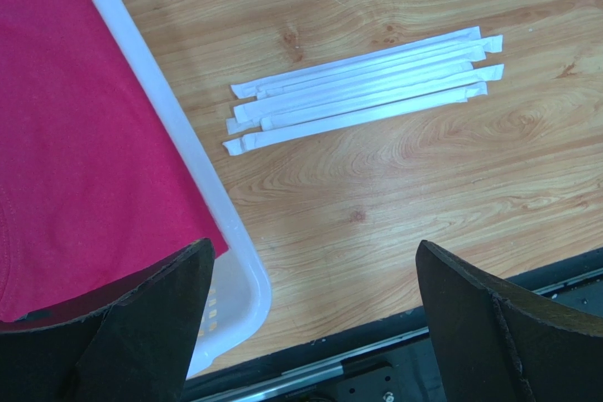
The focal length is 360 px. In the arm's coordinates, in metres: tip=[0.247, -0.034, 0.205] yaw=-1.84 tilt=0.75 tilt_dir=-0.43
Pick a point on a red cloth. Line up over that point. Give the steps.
Red cloth: at (54, 142)
Where the gripper would land: (285, 195)
Gap right in the image ≈ -0.152 m
Gap up in the image ≈ 0.045 m
Image right, in the arm's axes = (cos(yaw), sin(yaw)) = (cos(-1.84), sin(-1.84)) = (-0.266, -0.964)
Image up, in the arm's axes = (-sin(yaw), cos(yaw)) = (0.964, -0.266)
Move = gap right × image right + gap up × image up = -0.152 × (-0.266, -0.964) + 0.045 × (0.964, -0.266) = (0.084, 0.135) m
Goal = tip + move = (0.247, -0.034) + (0.084, 0.135) = (0.331, 0.101) m
Length of the move = √(0.084² + 0.135²) = 0.159 m
Lined up before the move (within 0.02 m)? 0.159 ≥ 0.02, so no
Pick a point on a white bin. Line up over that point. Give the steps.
White bin: at (206, 185)
Where the gripper would land: (285, 195)
Gap right in the image ≈ -0.057 m
Gap up in the image ≈ 0.019 m
Image right, in the arm's axes = (cos(yaw), sin(yaw)) = (cos(-1.84), sin(-1.84)) = (-0.266, -0.964)
Image up, in the arm's axes = (-sin(yaw), cos(yaw)) = (0.964, -0.266)
Move = gap right × image right + gap up × image up = -0.057 × (-0.266, -0.964) + 0.019 × (0.964, -0.266) = (0.033, 0.050) m
Goal = tip + move = (0.247, -0.034) + (0.033, 0.050) = (0.280, 0.016) m
Length of the move = √(0.033² + 0.050²) = 0.060 m
Lined up before the move (within 0.02 m)? 0.060 ≥ 0.02, so no
